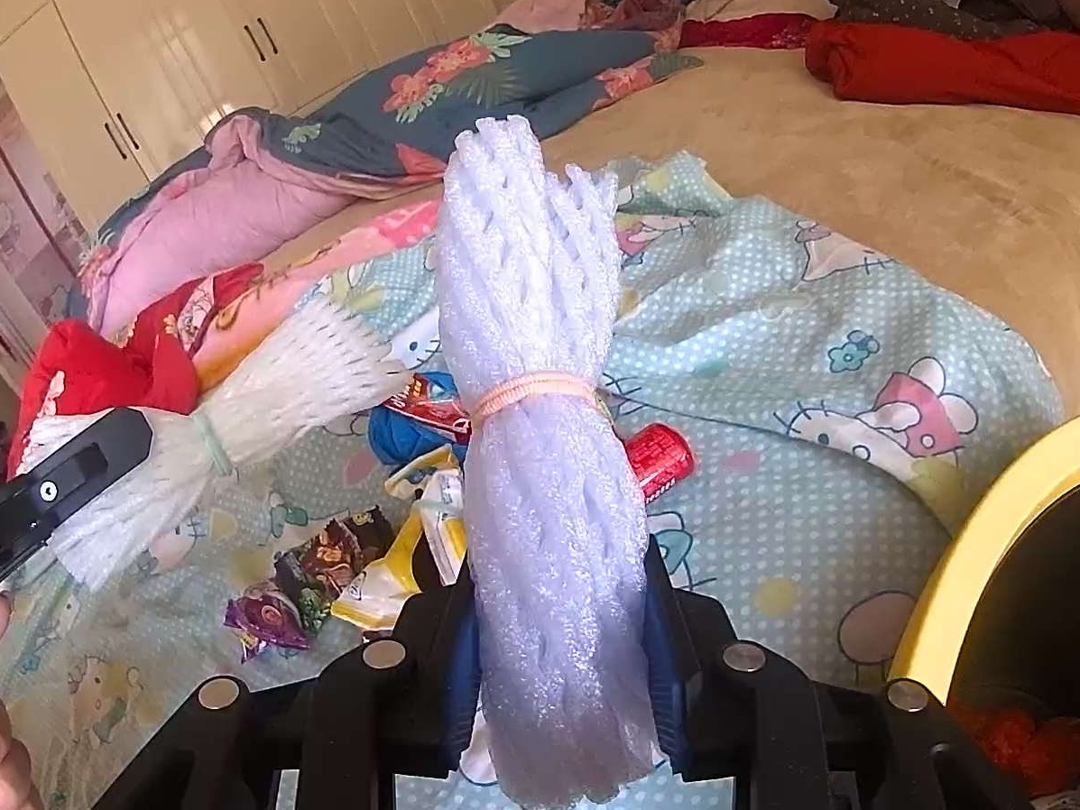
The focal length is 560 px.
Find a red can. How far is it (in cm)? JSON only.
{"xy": [659, 452], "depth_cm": 23.4}
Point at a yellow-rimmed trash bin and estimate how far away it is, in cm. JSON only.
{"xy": [1010, 490], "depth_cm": 14.2}
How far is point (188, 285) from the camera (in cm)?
61.5
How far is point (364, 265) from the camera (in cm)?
49.1
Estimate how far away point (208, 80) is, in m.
1.837
